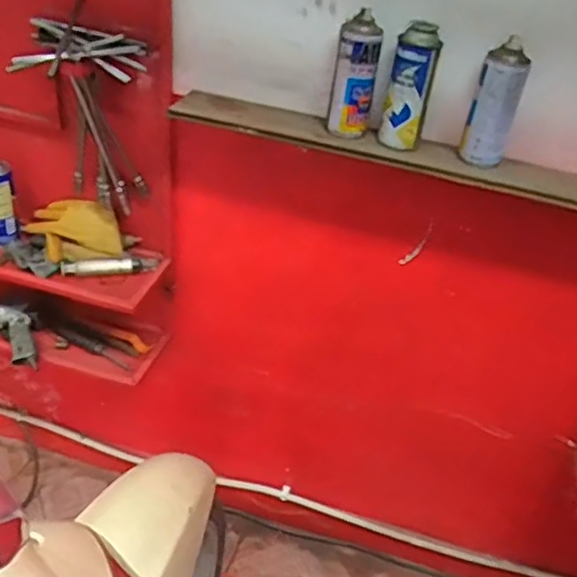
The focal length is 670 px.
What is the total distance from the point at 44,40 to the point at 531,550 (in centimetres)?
143.1

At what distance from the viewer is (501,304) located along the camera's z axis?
1209 millimetres

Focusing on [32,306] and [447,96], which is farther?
[32,306]

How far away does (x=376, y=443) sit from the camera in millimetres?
1514

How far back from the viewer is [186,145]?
1174 millimetres

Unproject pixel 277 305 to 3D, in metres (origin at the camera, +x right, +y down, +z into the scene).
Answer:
(-0.023, 0.033, 1.357)

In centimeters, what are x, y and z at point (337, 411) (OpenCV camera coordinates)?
(10.9, 27.3, 149.1)

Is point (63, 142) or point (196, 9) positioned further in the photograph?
point (63, 142)

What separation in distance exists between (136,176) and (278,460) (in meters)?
0.764

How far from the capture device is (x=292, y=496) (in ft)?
5.372

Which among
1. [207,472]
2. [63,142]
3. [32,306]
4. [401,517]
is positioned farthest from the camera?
[401,517]

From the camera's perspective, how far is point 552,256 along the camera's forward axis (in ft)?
3.523

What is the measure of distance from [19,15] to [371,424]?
104.5 centimetres

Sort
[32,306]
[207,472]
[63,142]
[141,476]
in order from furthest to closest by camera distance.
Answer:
1. [32,306]
2. [63,142]
3. [207,472]
4. [141,476]

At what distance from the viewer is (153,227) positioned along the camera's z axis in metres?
1.299

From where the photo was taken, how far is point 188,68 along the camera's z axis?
3.682 feet

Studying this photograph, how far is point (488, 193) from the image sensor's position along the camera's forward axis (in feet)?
3.320

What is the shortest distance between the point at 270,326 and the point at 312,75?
54.4 centimetres

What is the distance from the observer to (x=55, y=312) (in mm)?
1383

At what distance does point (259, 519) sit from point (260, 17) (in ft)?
3.836

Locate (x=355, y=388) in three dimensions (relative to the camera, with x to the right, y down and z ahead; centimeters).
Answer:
(14.4, 21.3, 143.7)

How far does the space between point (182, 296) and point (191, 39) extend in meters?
0.523

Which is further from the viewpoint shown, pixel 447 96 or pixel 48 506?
pixel 48 506
